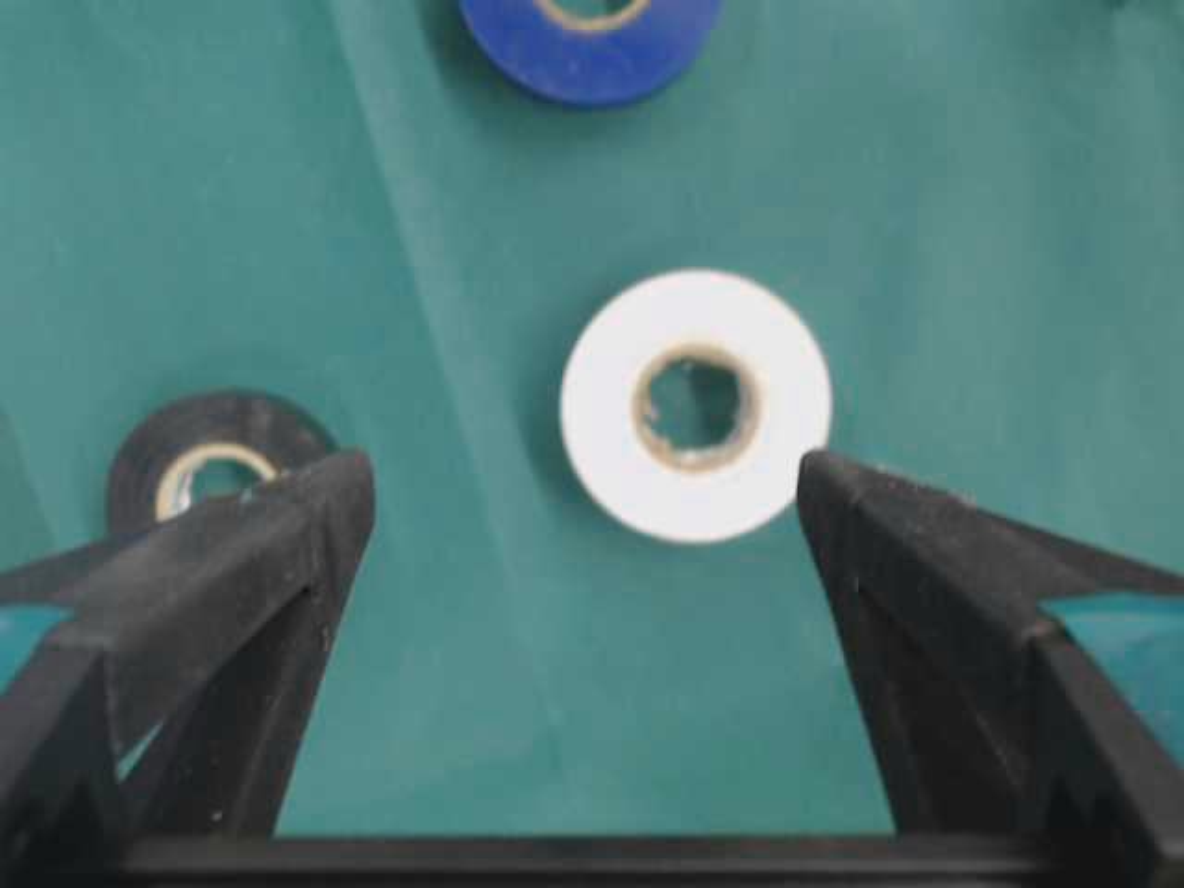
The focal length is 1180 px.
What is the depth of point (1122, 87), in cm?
34.6
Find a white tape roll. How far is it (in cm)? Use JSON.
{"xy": [611, 396], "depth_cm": 33.8}
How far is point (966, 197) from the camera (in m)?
0.350
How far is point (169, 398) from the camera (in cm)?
35.5
